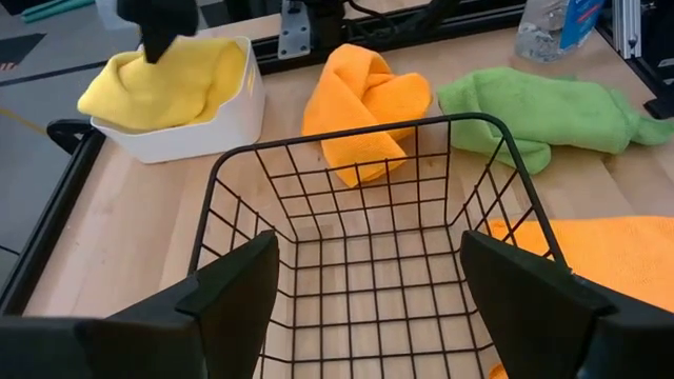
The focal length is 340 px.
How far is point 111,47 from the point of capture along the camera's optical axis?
270.4 centimetres

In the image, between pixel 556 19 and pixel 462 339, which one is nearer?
pixel 462 339

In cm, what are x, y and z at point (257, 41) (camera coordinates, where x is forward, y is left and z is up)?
(56.4, 13.6, 25.2)

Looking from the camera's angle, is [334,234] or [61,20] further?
[61,20]

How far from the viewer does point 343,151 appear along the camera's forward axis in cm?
35.2

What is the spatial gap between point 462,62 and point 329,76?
24.2cm

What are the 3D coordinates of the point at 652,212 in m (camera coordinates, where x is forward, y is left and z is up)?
(0.310, -0.287, -0.017)

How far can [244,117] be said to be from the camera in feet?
1.387

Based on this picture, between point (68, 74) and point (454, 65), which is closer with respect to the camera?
point (454, 65)

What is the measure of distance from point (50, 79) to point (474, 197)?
132.73 inches

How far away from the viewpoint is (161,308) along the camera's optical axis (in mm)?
62

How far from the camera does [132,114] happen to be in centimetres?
42.8

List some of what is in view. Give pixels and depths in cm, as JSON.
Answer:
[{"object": "yellow towel", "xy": [167, 78], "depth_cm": 43.0}]

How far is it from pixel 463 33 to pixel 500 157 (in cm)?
24.9

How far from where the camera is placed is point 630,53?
0.423 m

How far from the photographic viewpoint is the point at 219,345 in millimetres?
66

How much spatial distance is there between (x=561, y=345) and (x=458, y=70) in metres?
0.466

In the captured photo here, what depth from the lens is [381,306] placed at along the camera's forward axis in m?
0.308
